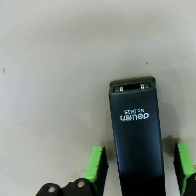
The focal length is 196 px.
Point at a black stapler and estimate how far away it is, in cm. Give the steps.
Pixel: (135, 138)
Edges: (116, 152), (162, 147)
Apparent size = sqrt((162 - 116)^2 + (152 - 147)^2) = 46 px
Physical size ≈ 2.8 cm
Distance = focal length * physical size / apparent size = 196 * 2.8 / 46 = 11.9 cm
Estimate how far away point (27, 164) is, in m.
0.168
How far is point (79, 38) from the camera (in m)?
0.137
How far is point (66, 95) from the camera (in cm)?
14.8
